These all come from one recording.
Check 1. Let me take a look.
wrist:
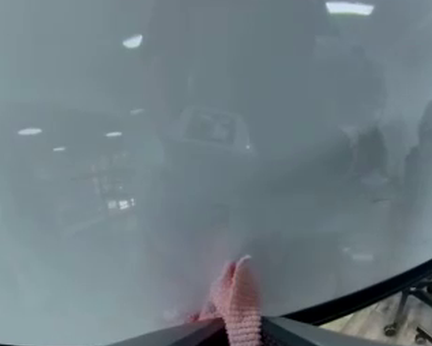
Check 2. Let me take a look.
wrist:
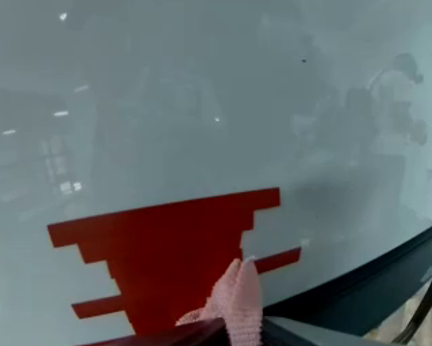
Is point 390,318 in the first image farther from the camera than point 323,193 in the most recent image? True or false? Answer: True.
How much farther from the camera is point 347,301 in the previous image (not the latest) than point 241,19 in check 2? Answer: 2.8 cm.
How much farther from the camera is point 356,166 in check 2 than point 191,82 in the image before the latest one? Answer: 2.7 cm.
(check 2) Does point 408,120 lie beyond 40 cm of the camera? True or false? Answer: False.
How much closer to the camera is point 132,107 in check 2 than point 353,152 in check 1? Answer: 3.5 cm.
